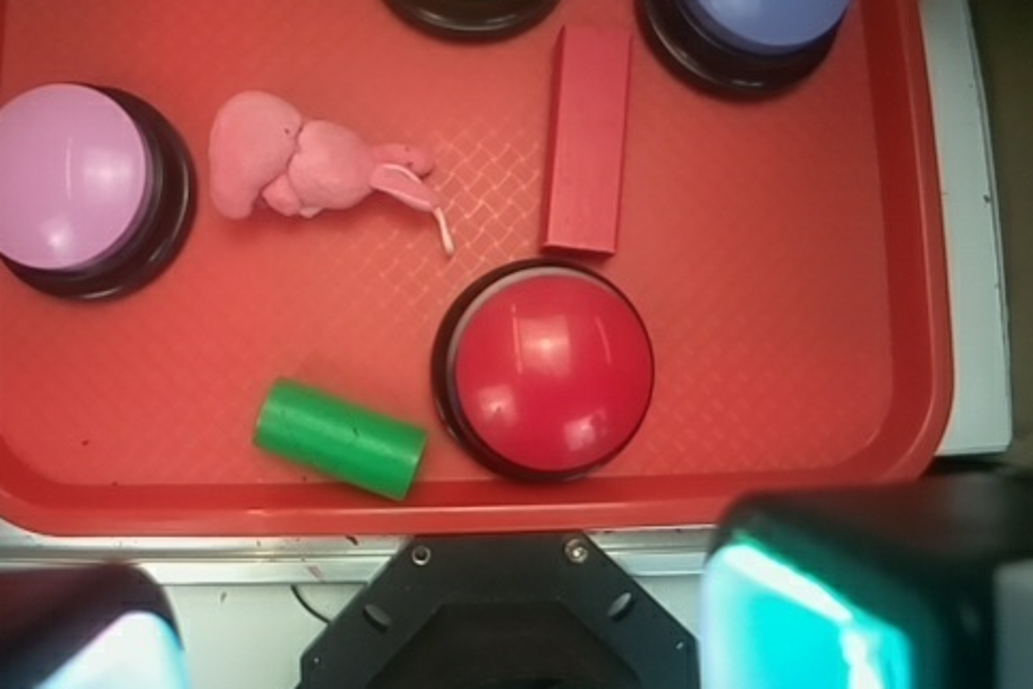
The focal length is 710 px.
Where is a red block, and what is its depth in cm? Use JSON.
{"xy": [587, 138], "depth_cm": 27.6}
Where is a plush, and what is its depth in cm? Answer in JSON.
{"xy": [313, 170], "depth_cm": 25.2}
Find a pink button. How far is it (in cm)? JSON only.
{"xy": [73, 187], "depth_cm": 25.3}
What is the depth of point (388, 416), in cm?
26.6
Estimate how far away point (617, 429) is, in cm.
25.7
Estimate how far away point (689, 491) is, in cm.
27.6
